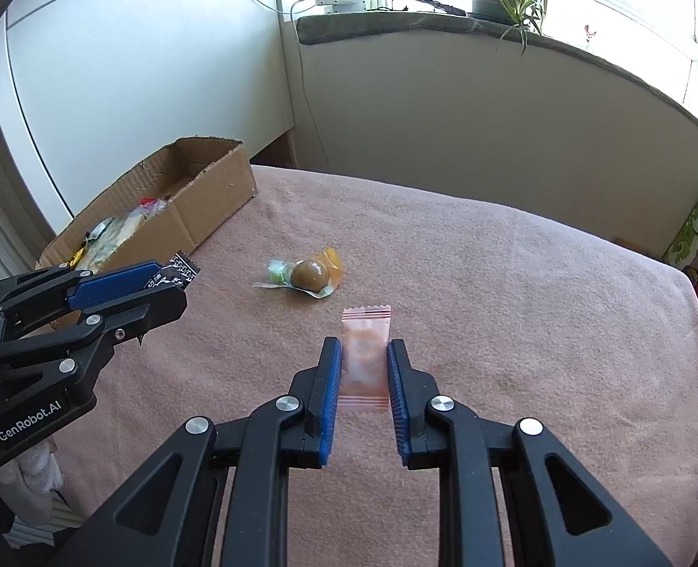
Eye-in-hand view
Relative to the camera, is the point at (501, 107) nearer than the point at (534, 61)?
No

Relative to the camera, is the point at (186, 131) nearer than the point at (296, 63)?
Yes

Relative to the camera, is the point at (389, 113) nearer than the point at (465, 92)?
No

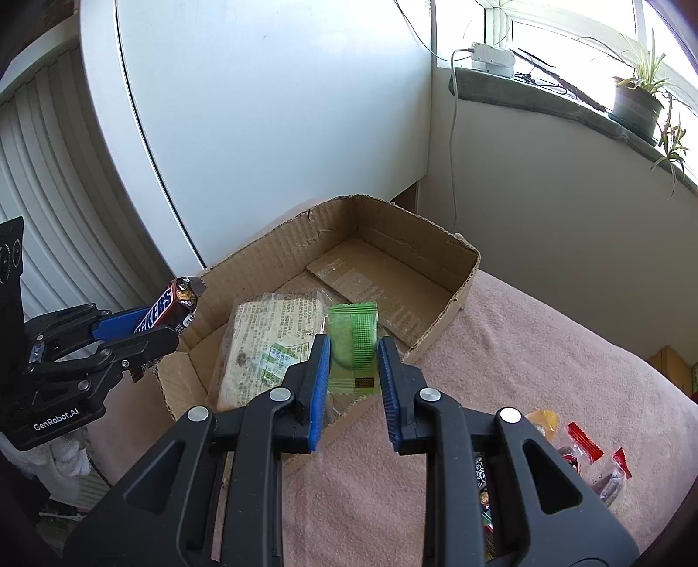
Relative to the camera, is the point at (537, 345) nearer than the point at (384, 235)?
Yes

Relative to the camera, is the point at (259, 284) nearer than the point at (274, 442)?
No

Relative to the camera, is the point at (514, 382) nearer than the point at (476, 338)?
Yes

